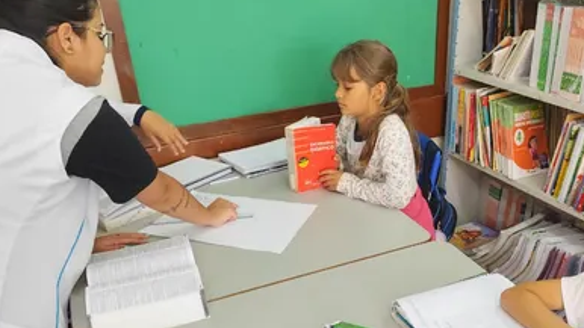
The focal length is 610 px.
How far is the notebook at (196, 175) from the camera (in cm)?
184.8
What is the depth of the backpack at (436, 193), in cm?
200.0
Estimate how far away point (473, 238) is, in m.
2.666
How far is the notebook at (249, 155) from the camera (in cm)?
191.8
